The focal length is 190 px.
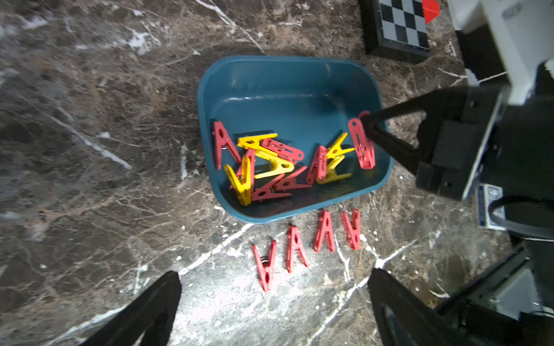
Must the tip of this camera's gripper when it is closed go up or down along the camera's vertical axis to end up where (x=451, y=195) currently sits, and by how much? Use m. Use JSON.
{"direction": "up", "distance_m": 0.034}

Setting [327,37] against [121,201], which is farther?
[327,37]

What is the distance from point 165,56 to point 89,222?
0.193 metres

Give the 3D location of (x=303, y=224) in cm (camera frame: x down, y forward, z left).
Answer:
(7.6, 28.0, -4.6)

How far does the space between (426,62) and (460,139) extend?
1.469ft

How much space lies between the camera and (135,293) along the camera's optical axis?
7.93 inches

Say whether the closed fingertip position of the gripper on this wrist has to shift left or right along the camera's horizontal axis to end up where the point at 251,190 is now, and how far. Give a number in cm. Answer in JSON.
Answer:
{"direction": "left", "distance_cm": 2.5}

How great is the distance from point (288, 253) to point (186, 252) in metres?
0.127

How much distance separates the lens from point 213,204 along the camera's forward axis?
0.239 meters

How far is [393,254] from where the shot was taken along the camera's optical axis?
13.15 inches

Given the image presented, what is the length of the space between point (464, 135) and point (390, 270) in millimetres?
293

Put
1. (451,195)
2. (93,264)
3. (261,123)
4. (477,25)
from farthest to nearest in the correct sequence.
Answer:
(477,25) > (261,123) > (93,264) > (451,195)

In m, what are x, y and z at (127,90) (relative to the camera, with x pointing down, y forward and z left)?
(-0.082, 0.221, 0.164)

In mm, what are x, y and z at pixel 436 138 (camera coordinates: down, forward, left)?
(-19, 131, -112)

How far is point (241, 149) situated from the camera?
0.836ft

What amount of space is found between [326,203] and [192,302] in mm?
183

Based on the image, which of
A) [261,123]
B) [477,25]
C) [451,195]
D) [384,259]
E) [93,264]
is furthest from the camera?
[477,25]

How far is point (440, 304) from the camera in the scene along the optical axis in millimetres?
359

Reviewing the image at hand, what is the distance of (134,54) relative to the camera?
0.746ft

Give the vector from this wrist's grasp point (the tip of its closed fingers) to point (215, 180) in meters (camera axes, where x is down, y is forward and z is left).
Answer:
(-0.040, 0.083, 0.052)

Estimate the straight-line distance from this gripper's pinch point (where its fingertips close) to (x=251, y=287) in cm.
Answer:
17.6

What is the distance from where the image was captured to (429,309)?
0.067 m

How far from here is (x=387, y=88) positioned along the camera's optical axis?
0.380 meters

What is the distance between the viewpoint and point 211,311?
0.737 feet

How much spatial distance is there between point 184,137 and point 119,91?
0.266 ft

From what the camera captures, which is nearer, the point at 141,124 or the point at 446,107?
the point at 446,107
